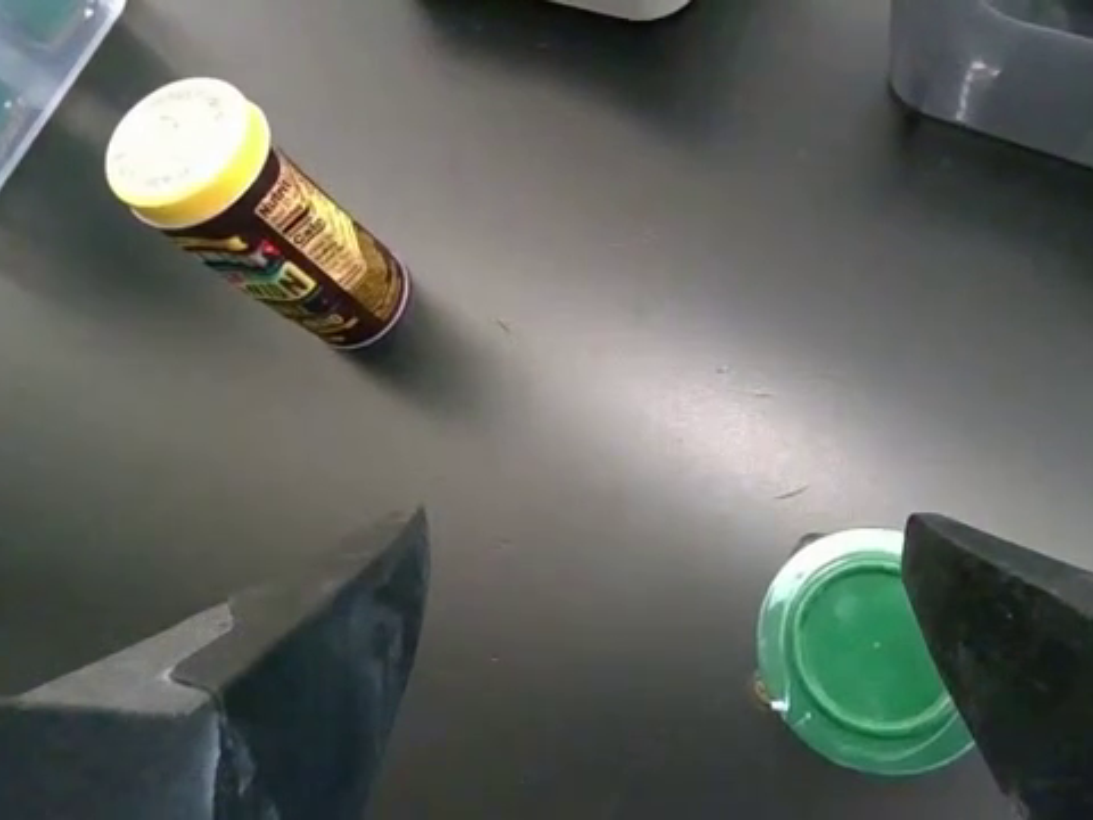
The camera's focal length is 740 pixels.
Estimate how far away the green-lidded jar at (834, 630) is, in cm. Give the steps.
True span ≈ 4.3 cm
Edges: (805, 543), (884, 774)
Span in pixels = √((884 - 805)² + (774 - 543)²) = 244 px
Distance = focal length · true span / span in pixels = 740 · 4.3 / 244 = 13.0 cm
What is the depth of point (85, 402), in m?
0.35
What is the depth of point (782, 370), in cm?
27.2
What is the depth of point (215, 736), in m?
0.06
